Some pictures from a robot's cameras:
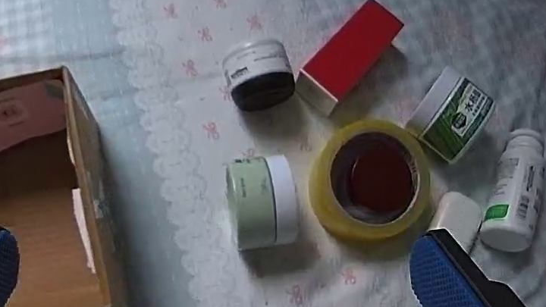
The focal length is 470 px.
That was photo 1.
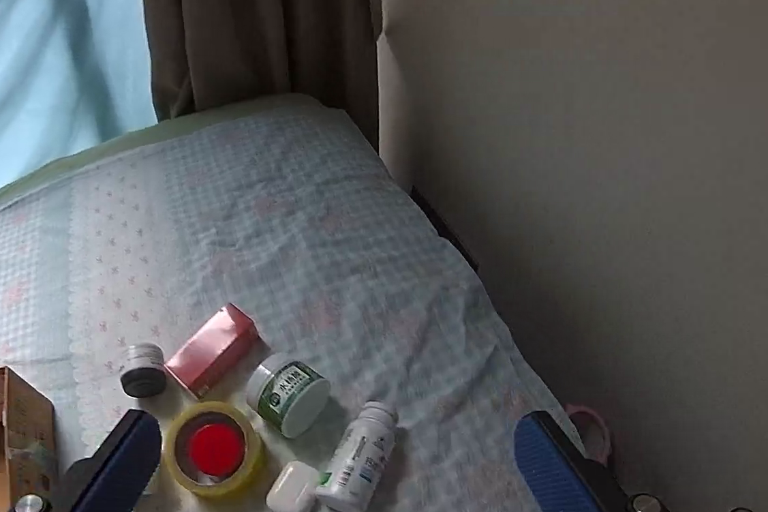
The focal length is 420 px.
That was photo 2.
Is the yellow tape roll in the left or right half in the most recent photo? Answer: Left.
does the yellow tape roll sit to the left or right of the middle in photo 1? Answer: Right.
